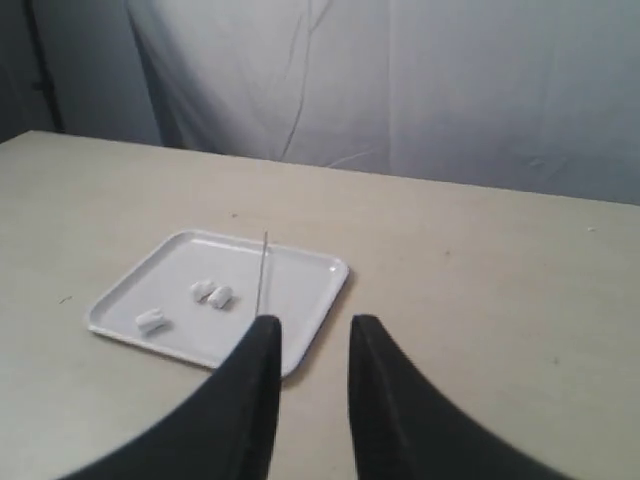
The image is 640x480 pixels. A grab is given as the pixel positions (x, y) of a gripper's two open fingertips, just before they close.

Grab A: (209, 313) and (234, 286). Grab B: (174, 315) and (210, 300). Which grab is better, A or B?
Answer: A

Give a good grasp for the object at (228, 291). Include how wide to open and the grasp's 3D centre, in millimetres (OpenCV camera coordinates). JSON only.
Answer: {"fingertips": [[198, 313], [242, 286]], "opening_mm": 60, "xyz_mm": [-111, 92, 564]}

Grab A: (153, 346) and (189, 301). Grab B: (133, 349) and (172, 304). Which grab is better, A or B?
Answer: B

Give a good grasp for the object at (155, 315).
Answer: [[123, 337], [180, 314]]

